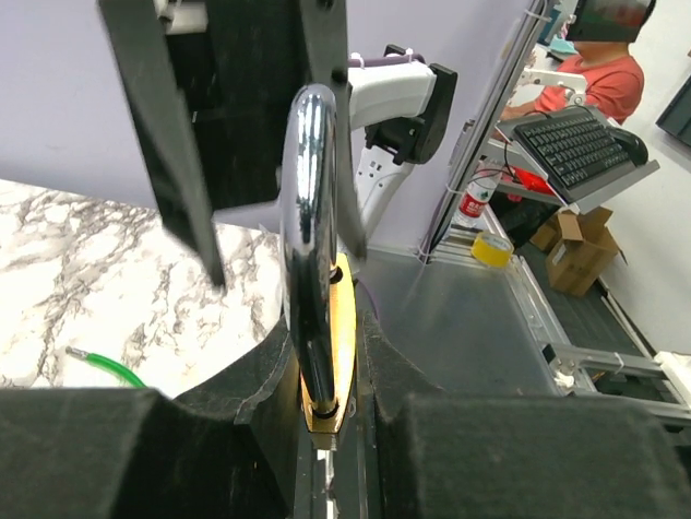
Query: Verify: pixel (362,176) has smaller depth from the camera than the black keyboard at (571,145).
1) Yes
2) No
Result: 1
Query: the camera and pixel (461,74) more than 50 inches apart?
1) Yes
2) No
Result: 2
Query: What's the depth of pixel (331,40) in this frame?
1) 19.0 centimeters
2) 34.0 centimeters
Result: 1
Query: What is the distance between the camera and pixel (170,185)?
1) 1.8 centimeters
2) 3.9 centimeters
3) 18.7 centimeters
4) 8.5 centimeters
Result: 3
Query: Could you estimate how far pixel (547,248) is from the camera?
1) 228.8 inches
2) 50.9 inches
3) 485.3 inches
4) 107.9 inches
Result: 4
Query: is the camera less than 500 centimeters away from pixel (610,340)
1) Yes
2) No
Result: 1
